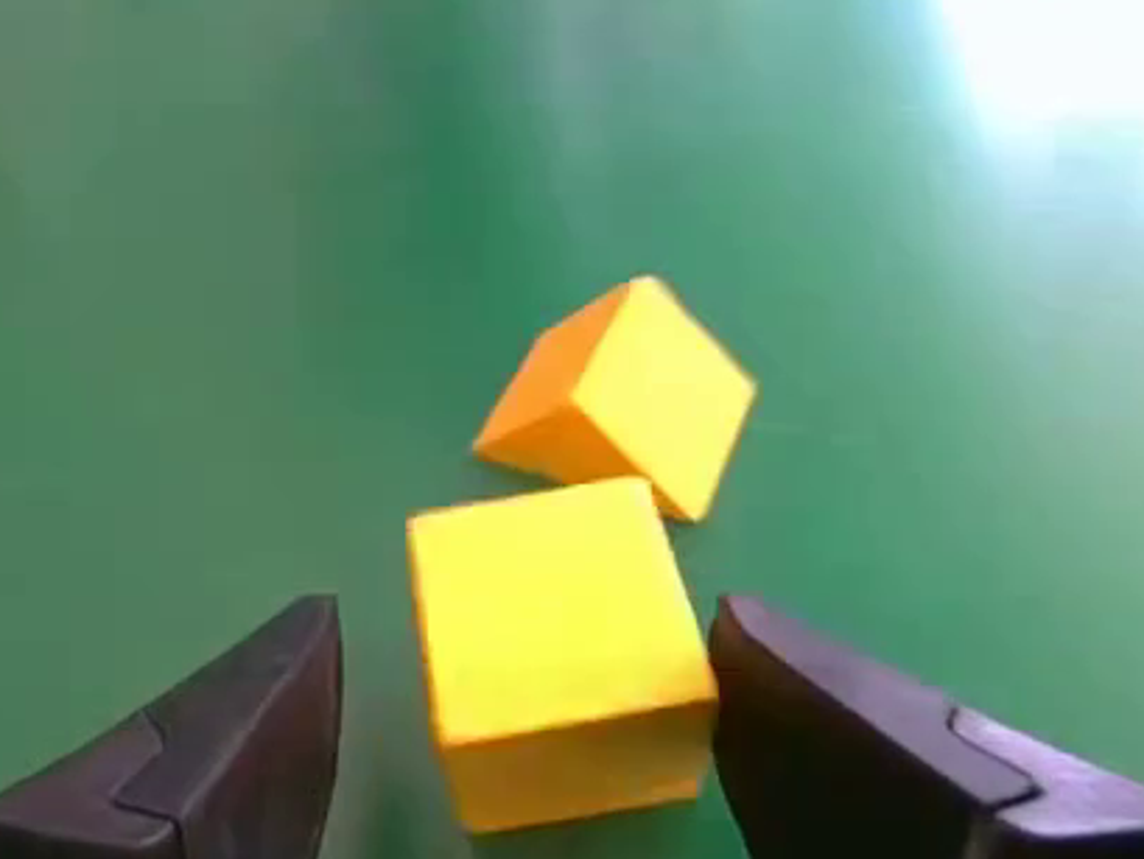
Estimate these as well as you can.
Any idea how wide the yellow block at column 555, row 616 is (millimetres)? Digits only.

30

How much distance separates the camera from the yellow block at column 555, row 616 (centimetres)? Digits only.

10.2

